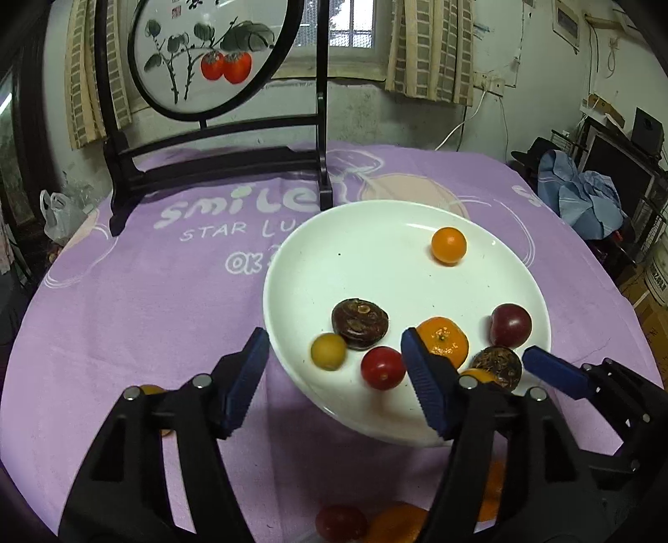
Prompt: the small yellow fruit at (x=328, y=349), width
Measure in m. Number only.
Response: 0.024

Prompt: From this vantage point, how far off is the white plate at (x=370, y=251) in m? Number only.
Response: 0.265

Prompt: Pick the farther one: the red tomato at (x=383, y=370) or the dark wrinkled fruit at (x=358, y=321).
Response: dark wrinkled fruit

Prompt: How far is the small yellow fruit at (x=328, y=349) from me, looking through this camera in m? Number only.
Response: 0.162

